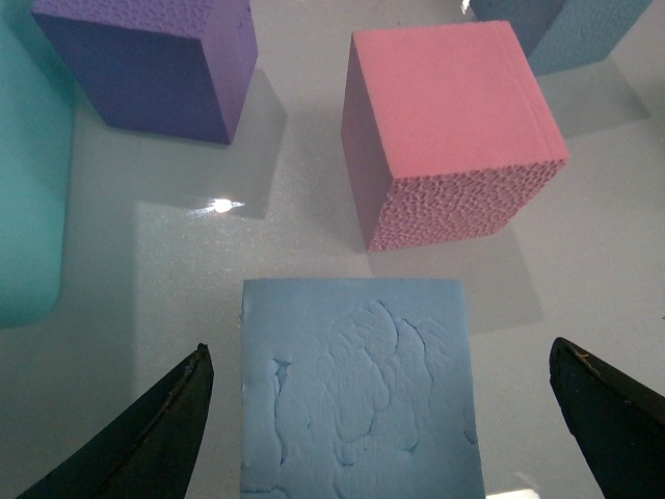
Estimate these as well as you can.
The gripper must shift which way to line up with the blue block located at (562, 33), left or right? Answer in JSON.
Answer: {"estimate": "right"}
How far is the purple cube from my fingertips? Give it in meters. Answer in JSON.
Answer: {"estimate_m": 0.124}
In this camera frame, is the blue block located at (562, 33) above or below where the gripper is pointing, i.e. should it move up or down? Answer in JSON.
Answer: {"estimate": "up"}
